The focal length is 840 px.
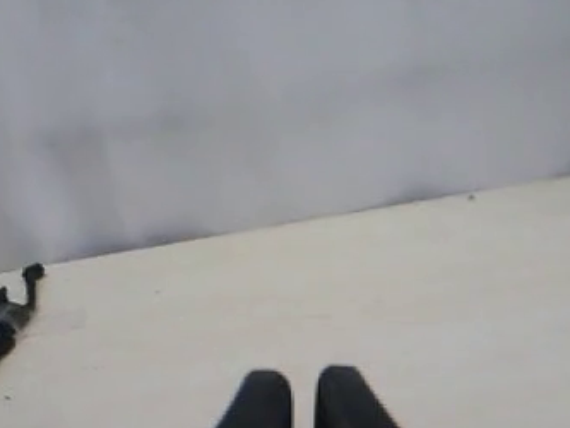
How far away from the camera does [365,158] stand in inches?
29.21

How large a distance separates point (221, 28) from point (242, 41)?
20 millimetres

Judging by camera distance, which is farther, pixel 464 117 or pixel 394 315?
pixel 464 117

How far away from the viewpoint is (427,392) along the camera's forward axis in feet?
1.626

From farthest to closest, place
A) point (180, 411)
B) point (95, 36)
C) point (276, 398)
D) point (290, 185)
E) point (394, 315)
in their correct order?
1. point (290, 185)
2. point (95, 36)
3. point (394, 315)
4. point (180, 411)
5. point (276, 398)

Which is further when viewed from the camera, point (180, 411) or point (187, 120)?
point (187, 120)

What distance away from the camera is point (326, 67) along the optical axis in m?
0.708

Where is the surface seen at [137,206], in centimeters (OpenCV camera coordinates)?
(-13.2, -0.7, 75.6)

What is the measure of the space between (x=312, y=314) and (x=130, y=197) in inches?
9.19

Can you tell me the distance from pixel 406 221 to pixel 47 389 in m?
0.328

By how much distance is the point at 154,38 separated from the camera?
69.6 cm

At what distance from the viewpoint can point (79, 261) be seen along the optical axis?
30.30 inches

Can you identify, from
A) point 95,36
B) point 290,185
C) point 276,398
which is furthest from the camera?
point 290,185

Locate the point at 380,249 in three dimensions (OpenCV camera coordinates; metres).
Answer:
(0.078, 0.029, 0.684)

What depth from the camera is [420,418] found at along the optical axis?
1.558ft

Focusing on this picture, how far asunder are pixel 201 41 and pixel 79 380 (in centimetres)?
29.3

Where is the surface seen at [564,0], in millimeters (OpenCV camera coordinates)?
(224, -171, 690)

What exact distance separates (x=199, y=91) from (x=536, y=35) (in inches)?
11.11

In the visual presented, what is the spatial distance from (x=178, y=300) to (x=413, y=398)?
0.766 feet

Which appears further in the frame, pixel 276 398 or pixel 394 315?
pixel 394 315

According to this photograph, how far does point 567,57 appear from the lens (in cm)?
70.9

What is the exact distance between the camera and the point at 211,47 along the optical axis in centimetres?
69.9

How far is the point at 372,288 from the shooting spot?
2.043 feet
